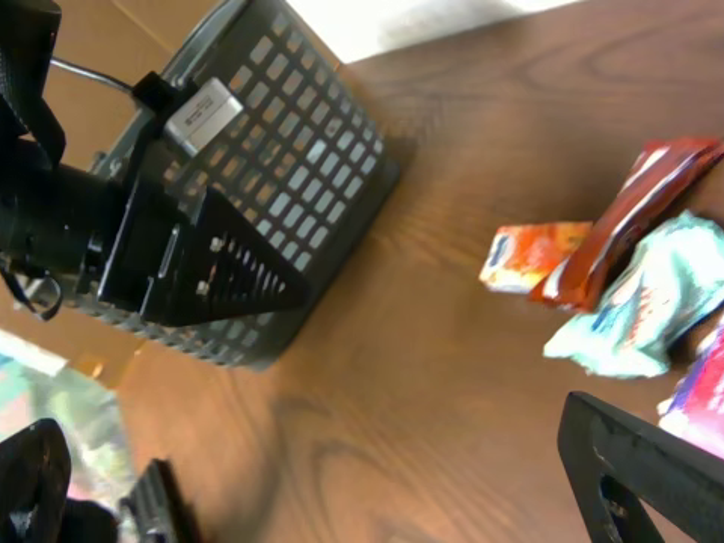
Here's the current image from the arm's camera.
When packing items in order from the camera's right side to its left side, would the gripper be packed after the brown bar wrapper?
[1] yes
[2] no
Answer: 1
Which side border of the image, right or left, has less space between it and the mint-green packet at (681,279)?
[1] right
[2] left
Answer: 1
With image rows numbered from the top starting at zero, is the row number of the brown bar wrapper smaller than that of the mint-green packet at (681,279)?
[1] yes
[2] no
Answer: 1
